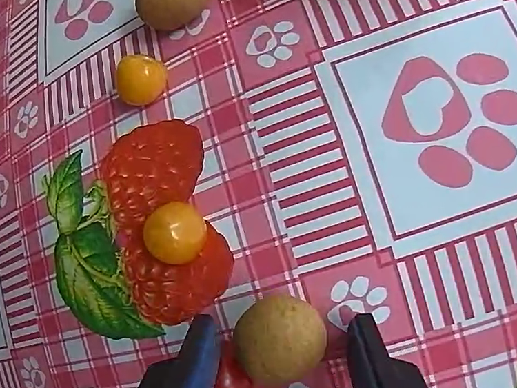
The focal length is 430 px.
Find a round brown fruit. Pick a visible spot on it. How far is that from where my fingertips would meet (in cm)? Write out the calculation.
Where the fingertips would meet: pixel (284, 337), depth ≈ 12.9 cm
Round brown fruit: pixel (280, 348), depth ≈ 11.2 cm
Forward = object depth - fingertip depth = 11.2 - 12.9 = -1.7 cm
Right of the fingertips ≈ -0.1 cm
Down from the fingertips ≈ -0.2 cm
Straight-line distance = sqrt(forward^2 + right^2 + down^2) = sqrt((-1.7)^2 + (-0.1)^2 + (-0.2)^2) = 1.7 cm
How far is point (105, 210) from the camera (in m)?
0.161
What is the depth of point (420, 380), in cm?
8.9
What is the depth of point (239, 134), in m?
0.145
